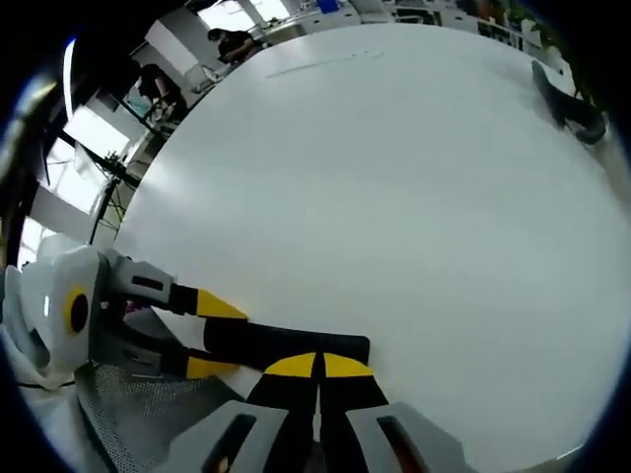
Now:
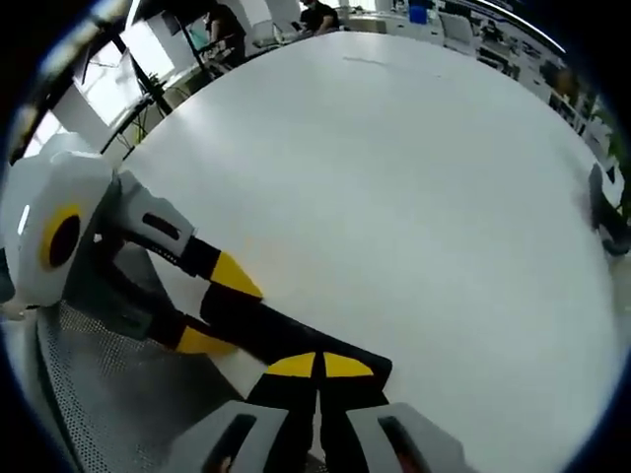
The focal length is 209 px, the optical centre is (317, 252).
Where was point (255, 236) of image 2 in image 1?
[228, 264]
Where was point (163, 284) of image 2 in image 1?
[169, 329]
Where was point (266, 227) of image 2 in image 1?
[234, 254]
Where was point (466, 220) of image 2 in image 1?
[411, 175]
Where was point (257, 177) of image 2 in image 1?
[218, 215]
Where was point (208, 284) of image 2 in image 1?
[203, 319]
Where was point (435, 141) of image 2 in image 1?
[362, 116]
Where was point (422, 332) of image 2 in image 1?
[396, 300]
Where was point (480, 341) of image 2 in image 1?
[468, 289]
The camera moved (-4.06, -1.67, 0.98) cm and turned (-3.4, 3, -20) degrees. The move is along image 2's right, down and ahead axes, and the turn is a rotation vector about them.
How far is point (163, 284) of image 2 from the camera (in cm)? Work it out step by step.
Same point in image 1: (169, 329)
Lens distortion: too large to triangulate
Estimated depth ≈ 18.2 cm
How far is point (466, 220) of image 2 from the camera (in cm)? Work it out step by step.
Same point in image 1: (411, 175)
Lens distortion: too large to triangulate
Estimated depth ≈ 14.9 cm
